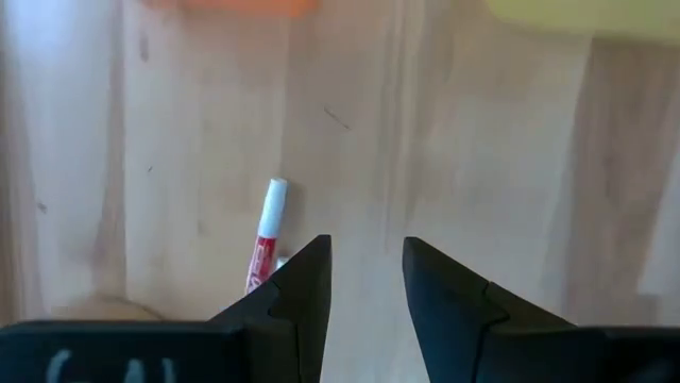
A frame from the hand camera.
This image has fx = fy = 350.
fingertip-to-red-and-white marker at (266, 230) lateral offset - 0.05 m left.
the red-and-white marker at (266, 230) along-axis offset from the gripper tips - 0.06 m.
